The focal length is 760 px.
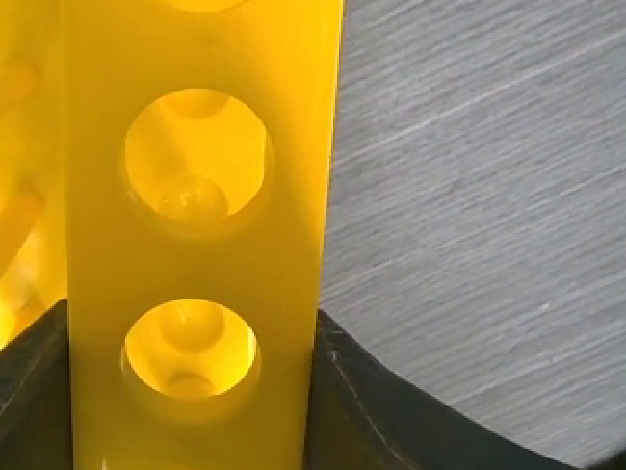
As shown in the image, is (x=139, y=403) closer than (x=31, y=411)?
No

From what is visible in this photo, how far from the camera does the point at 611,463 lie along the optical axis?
4.3cm

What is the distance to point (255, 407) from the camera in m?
0.122

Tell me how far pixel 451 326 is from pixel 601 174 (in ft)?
0.204

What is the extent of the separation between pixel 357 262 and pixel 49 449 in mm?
133

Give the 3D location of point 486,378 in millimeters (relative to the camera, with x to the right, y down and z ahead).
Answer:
(54, 46, 249)

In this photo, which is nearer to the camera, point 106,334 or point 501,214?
point 106,334

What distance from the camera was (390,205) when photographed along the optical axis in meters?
0.221

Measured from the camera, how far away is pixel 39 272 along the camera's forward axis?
0.512 ft

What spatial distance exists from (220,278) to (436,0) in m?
0.121

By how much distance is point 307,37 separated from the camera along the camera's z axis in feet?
0.340

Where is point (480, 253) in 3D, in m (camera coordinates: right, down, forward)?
(0.049, 0.005, 0.233)

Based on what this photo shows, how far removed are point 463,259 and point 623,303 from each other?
0.187 feet

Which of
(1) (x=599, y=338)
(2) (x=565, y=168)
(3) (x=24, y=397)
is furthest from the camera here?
(1) (x=599, y=338)

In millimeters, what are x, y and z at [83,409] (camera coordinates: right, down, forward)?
(-37, 28, 119)

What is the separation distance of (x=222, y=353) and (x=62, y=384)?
0.028 meters

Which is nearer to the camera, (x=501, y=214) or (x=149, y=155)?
(x=149, y=155)

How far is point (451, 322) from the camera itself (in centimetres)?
23.9

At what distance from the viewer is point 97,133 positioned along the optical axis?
105mm

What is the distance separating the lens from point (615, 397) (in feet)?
0.865

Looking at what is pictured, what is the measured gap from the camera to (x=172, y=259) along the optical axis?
112 mm

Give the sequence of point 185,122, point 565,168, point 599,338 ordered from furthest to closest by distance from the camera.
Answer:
point 599,338, point 565,168, point 185,122
